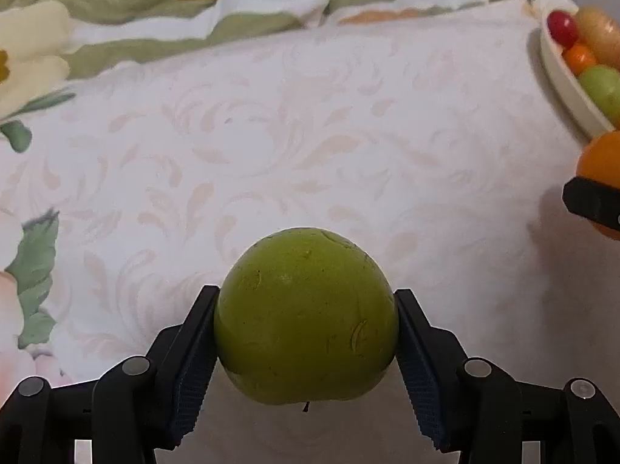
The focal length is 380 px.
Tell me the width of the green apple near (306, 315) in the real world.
1.9 in
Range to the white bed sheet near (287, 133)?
7.8 in
